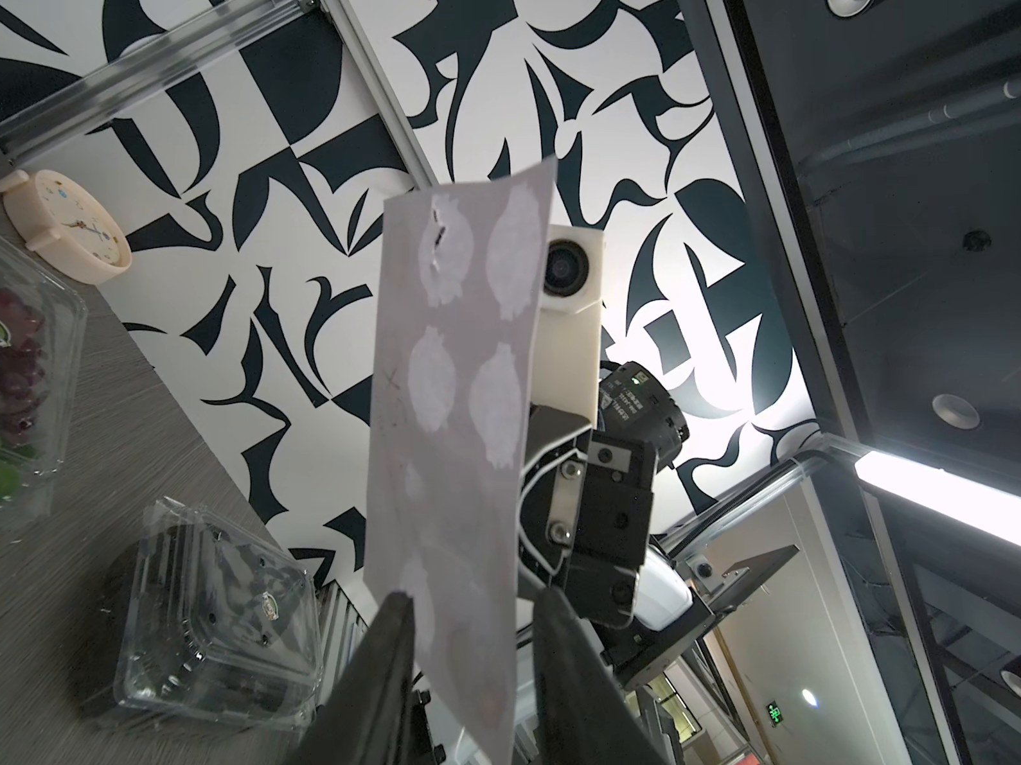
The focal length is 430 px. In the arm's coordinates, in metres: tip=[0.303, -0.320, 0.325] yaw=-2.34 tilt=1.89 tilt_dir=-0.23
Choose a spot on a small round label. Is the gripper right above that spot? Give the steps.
Small round label: pixel (270, 604)
Going straight down, the gripper lands at: (425, 644)
Offset right in the image ≈ -0.009 m
Offset up in the image ≈ 0.335 m
Image right, in the arm's axes = (cos(yaw), sin(yaw)) = (cos(-2.34), sin(-2.34)) = (-0.696, -0.718)
Image up, in the arm's axes = (-sin(yaw), cos(yaw)) = (0.718, -0.696)
Move = offset right × image right + offset up × image up = -0.009 × (-0.696, -0.718) + 0.335 × (0.718, -0.696) = (0.247, -0.227) m
Target = tip + move = (0.303, -0.320) + (0.247, -0.227) = (0.550, -0.547) m
Distance to move = √(0.247² + (-0.227)²) = 0.335 m
Lined up (within 0.02 m)? 0.335 ≥ 0.02, so no
